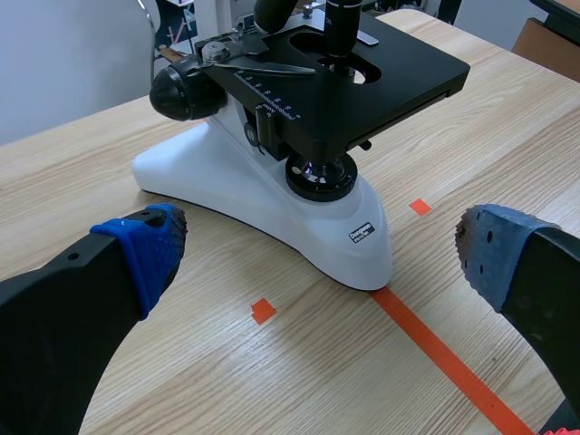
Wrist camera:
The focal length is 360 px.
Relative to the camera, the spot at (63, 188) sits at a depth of 16.6 in.
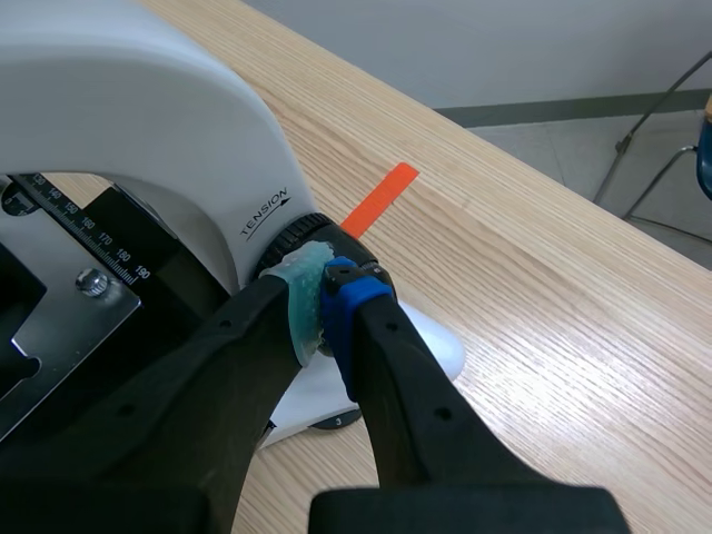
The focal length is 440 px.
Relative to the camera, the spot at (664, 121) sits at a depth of 60.3 in.
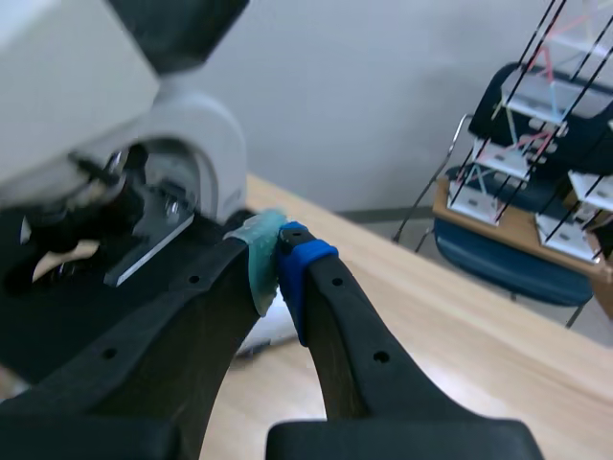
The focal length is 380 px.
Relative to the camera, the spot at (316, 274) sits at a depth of 3.7 in.
